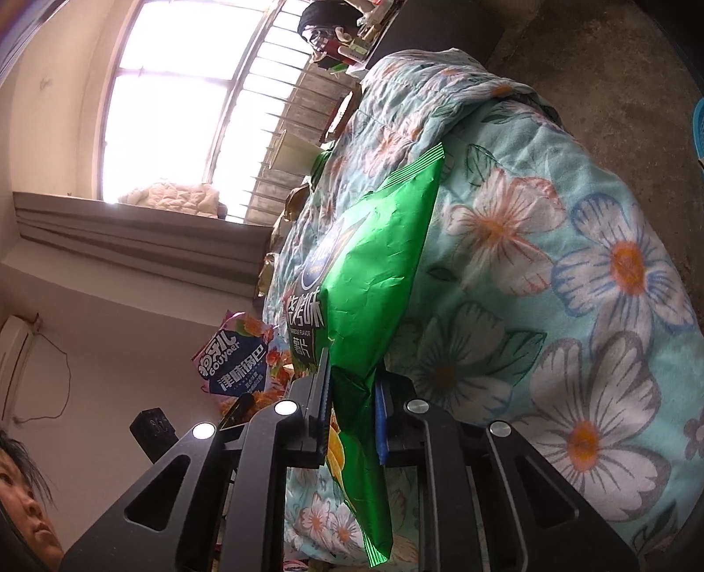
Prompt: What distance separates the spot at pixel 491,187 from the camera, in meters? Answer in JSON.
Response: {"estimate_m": 0.123}

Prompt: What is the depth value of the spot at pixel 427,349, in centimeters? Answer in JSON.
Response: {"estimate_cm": 14.2}

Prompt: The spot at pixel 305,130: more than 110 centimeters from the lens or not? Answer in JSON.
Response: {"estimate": true}

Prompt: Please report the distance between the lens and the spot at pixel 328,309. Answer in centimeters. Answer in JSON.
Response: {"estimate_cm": 11.8}

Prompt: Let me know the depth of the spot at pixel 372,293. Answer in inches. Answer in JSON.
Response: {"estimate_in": 4.0}

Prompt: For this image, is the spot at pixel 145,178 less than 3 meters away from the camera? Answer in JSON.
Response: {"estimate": true}

